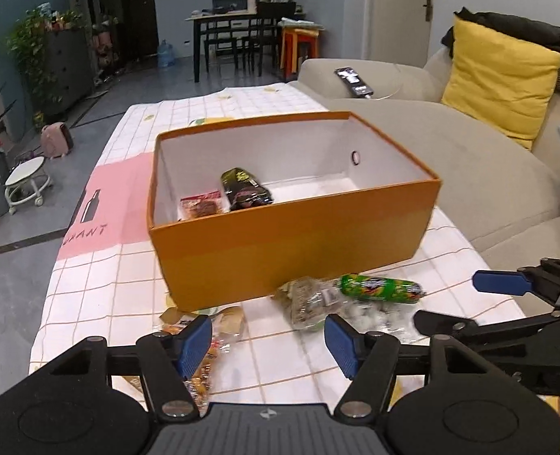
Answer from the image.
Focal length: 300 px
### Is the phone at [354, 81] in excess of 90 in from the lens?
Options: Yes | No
No

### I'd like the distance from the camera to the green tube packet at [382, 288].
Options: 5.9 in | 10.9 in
10.9 in

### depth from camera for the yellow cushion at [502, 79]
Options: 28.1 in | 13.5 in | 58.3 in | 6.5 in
28.1 in

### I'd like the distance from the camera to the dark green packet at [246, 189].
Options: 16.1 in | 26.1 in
16.1 in

